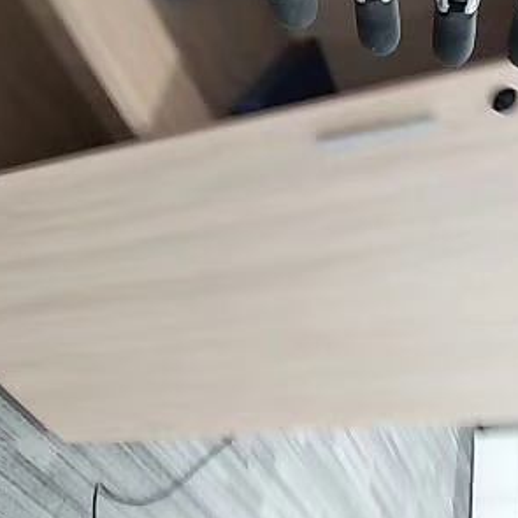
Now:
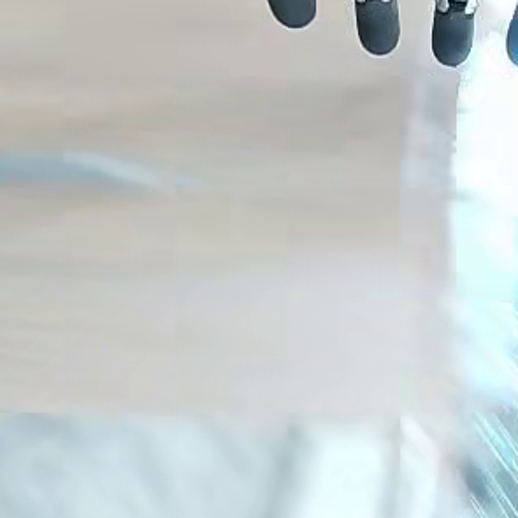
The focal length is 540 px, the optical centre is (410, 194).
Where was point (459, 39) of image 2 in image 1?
on the gripper
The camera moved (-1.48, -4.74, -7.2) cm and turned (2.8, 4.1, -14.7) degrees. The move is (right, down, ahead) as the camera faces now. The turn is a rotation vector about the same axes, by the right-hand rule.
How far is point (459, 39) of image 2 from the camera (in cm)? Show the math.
In image 1: it moves with the camera, so can't triangulate
Estimated depth ≈ 18.7 cm
